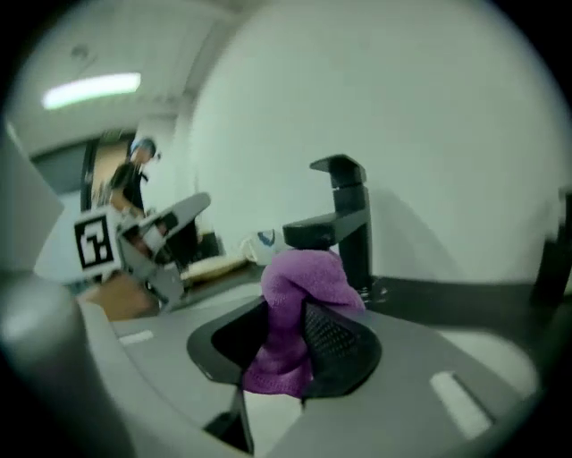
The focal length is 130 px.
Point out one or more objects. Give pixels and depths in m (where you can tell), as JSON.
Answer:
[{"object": "purple cloth", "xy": [300, 294], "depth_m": 0.094}, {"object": "black faucet", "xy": [349, 215]}]

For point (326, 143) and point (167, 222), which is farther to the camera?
point (326, 143)

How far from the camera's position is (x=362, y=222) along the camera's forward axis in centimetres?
13.8

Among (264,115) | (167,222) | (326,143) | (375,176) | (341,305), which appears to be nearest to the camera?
(341,305)

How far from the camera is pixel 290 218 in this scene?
338mm

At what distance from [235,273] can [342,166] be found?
355 millimetres

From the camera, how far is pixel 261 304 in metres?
0.086

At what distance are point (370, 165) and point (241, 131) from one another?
1.578 feet

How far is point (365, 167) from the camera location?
0.198 m

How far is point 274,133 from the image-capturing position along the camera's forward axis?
32.6 centimetres

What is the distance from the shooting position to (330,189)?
0.824ft

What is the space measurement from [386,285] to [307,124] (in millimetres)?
346

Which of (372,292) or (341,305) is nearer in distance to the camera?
(341,305)

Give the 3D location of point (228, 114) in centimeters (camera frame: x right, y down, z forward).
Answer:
(-28.2, -55.1, 50.8)

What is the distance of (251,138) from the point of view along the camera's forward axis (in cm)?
40.2

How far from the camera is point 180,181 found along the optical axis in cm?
133.3

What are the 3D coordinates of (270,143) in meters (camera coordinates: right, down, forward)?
(-0.046, -0.239, 0.344)

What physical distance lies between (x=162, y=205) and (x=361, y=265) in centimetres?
192.4
